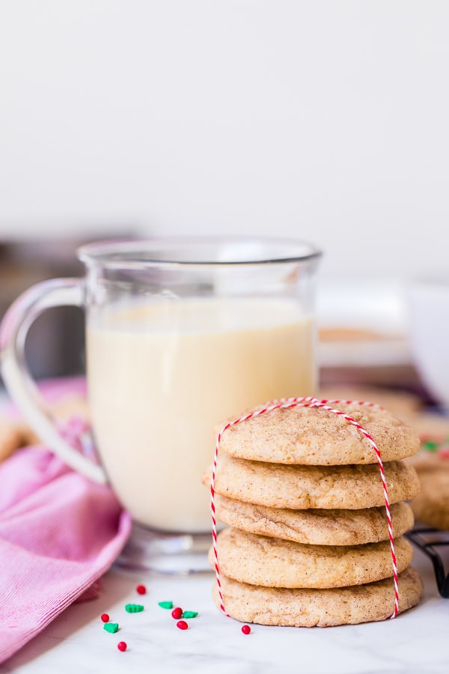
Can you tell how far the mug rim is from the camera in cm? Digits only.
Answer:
50.7
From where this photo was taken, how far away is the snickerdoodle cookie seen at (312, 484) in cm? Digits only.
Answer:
37.4
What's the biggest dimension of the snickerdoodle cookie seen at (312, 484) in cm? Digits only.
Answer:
6.6
